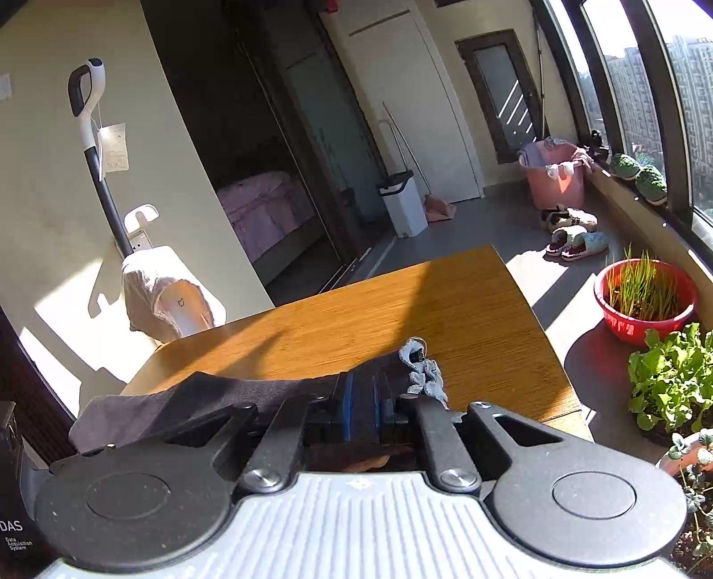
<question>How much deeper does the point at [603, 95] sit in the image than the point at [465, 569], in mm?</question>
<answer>~1020 millimetres</answer>
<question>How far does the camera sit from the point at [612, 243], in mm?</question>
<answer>~1101 millimetres</answer>
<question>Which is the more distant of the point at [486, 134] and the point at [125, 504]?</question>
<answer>the point at [486, 134]</answer>
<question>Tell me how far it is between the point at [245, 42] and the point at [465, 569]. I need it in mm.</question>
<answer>~2013 millimetres</answer>
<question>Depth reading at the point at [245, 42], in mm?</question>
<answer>~1302 millimetres</answer>
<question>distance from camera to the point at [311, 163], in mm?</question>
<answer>~1634 millimetres</answer>
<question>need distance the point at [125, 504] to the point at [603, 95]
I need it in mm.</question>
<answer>~1912 millimetres</answer>
